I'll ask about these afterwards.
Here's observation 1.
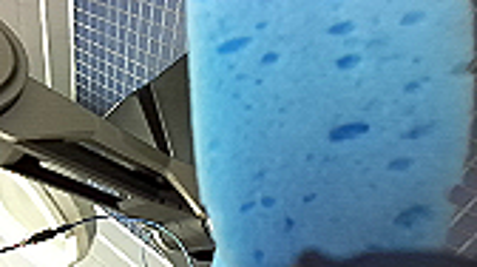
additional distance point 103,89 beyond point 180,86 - 52 centimeters
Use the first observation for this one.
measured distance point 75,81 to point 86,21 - 30 centimeters
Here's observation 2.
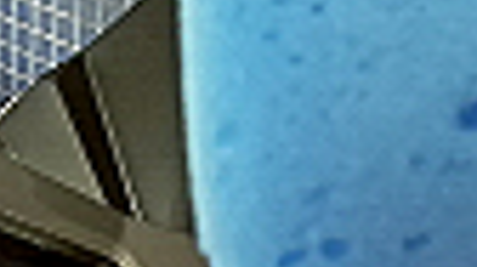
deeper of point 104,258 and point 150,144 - Point 150,144
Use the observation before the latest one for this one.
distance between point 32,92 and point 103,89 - 87 centimeters
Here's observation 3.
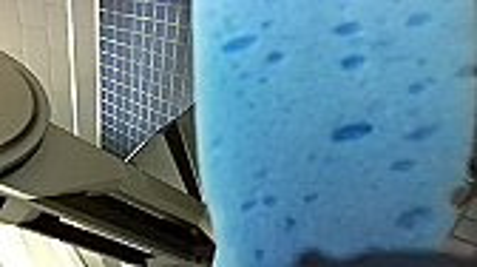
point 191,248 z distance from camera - 30 centimeters
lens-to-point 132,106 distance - 102 centimeters
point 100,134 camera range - 120 centimeters
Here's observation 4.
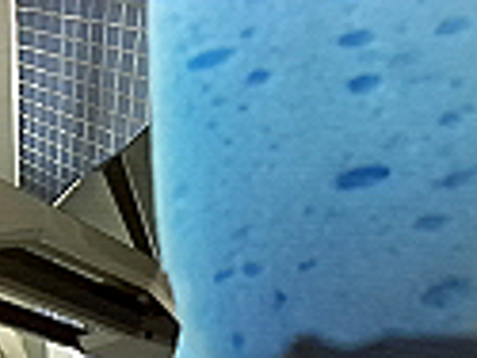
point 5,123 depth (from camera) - 102 centimeters
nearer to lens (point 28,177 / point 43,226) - Point 43,226
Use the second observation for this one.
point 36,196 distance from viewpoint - 31 centimeters
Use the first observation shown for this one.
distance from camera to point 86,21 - 99 centimeters
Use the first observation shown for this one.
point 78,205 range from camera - 67 centimeters
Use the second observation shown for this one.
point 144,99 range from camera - 52 centimeters
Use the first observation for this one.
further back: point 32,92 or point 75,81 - Point 75,81
